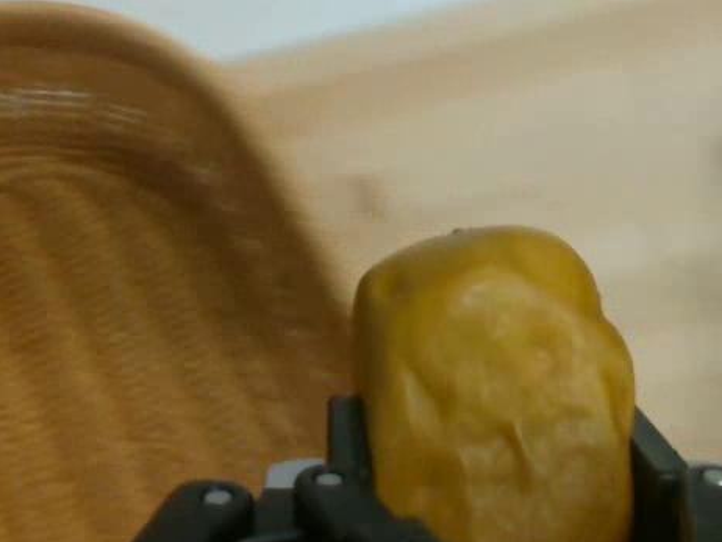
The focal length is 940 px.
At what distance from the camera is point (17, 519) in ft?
1.263

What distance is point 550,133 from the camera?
0.417 m

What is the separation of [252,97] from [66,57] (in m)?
0.085

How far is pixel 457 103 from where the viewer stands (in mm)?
423

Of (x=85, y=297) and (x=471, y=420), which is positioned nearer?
(x=471, y=420)

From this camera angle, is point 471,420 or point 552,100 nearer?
point 471,420

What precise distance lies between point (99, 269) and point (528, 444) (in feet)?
0.980

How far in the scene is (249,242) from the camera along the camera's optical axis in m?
0.384

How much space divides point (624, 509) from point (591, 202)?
0.903 ft

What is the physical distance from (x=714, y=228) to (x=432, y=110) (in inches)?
5.08

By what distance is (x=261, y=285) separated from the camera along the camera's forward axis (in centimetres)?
38.5

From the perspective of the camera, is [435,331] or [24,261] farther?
[24,261]

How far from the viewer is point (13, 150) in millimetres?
409

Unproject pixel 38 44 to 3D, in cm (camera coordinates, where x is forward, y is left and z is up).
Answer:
(37.9, 13.0, 9.2)

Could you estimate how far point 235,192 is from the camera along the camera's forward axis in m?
0.378

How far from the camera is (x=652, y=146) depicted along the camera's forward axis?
41.2cm

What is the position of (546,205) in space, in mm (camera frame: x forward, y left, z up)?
(410, -79, 28)

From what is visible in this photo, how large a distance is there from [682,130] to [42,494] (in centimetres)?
30.9

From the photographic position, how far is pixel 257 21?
0.439 meters

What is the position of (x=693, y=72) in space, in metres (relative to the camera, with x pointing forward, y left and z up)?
(0.418, -0.143, 0.086)
